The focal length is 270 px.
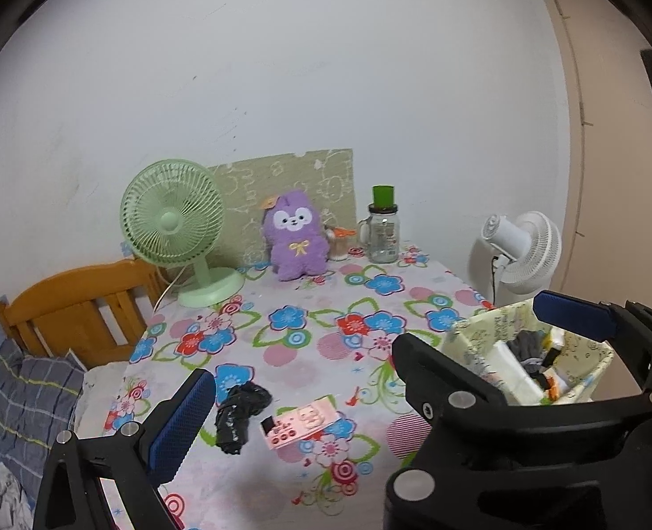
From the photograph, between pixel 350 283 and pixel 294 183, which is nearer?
pixel 350 283

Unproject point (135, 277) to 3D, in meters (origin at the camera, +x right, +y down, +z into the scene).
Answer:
(-0.533, 0.020, 0.630)

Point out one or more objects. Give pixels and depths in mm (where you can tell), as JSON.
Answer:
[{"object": "purple plush toy", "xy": [298, 236], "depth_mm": 622}, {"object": "flowered tablecloth", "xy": [280, 339], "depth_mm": 440}, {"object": "fabric storage box", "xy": [586, 383]}, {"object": "pink pack", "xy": [300, 421], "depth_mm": 280}]

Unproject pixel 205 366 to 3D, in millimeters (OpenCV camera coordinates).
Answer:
(-191, 156, 380)

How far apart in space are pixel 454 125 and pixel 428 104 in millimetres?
109

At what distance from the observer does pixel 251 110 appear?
23.27 inches

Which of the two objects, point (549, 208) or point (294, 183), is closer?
point (294, 183)

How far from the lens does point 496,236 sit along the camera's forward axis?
0.709m

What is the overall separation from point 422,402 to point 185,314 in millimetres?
578

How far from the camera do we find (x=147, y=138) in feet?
1.779

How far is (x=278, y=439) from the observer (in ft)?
0.858

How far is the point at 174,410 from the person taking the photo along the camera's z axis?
0.073m

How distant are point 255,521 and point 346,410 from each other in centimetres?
17.7

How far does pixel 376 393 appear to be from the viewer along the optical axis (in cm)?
31.7

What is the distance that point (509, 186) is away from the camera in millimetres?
830

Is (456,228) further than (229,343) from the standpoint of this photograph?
Yes

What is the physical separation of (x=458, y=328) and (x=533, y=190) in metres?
0.995

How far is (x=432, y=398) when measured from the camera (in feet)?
0.215
